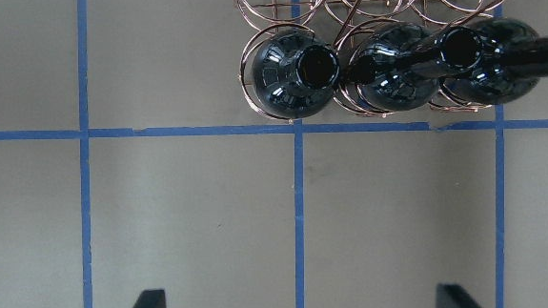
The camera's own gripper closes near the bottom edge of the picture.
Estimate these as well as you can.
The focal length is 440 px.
| lateral move to align with the bottle at (517,57) (cm) | 16.7 right |
| forward gap from the gripper tips along the approach axis to the bottle at (517,57) (cm) | 16.1 |
